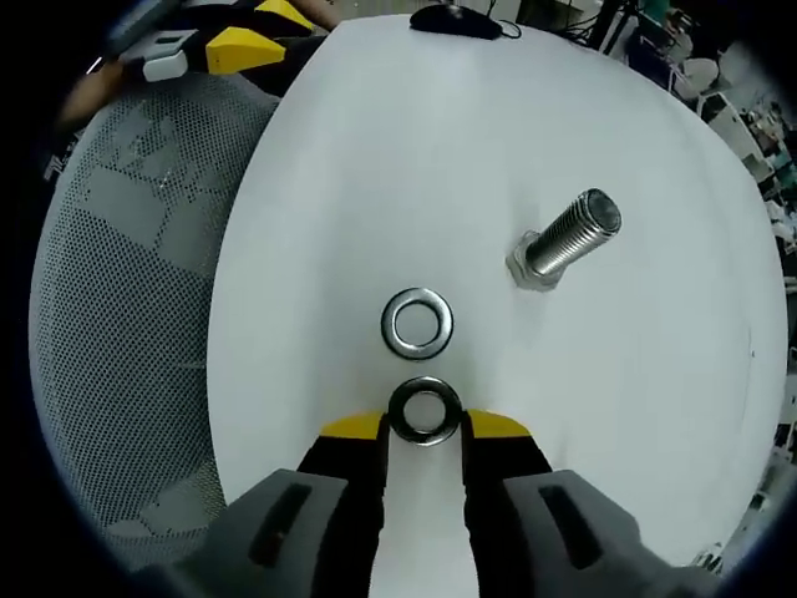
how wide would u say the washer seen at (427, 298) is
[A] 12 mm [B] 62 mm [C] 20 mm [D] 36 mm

[D] 36 mm

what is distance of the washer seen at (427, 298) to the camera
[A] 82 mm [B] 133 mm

[B] 133 mm

